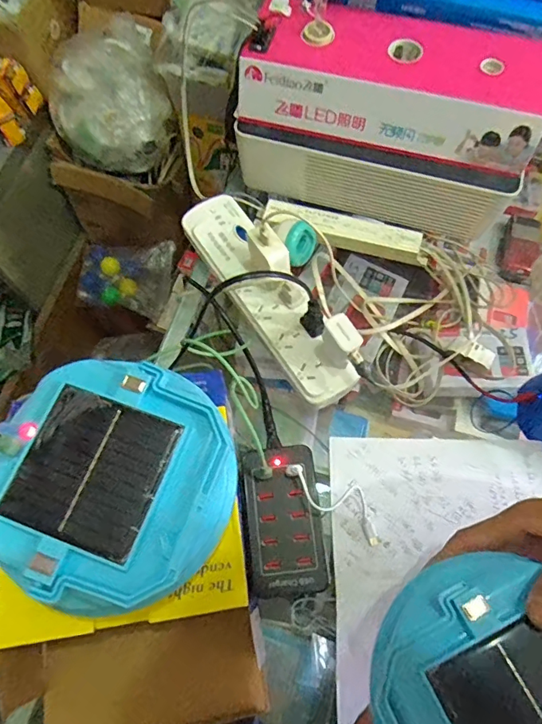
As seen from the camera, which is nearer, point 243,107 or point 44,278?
point 243,107

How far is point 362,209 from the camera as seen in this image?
1.821 feet

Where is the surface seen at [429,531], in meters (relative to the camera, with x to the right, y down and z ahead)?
(0.149, 0.159, 0.432)

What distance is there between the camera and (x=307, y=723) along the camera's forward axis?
20.03 inches

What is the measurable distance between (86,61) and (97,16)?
156mm

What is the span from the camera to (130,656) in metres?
0.385

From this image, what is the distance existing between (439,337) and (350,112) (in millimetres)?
250

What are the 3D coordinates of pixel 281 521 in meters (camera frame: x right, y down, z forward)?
(0.009, 0.135, 0.391)

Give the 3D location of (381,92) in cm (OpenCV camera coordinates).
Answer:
(10.6, -25.7, 44.1)

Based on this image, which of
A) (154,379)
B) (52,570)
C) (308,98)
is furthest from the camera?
(308,98)

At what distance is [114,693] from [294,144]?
0.536 metres

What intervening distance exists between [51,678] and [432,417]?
0.548m

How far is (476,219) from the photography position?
20.09 inches

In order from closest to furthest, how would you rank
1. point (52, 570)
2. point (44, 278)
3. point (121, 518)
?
point (52, 570)
point (121, 518)
point (44, 278)

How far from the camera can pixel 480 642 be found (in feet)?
0.903

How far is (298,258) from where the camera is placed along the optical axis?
525 mm

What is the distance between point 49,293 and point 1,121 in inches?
14.47

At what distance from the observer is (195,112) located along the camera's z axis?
86.2 centimetres

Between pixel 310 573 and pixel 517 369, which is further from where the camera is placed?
pixel 517 369

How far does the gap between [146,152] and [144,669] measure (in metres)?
0.855

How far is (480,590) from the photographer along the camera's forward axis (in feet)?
0.948

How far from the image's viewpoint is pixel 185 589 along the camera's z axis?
0.342 meters

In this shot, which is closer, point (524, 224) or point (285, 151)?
point (285, 151)
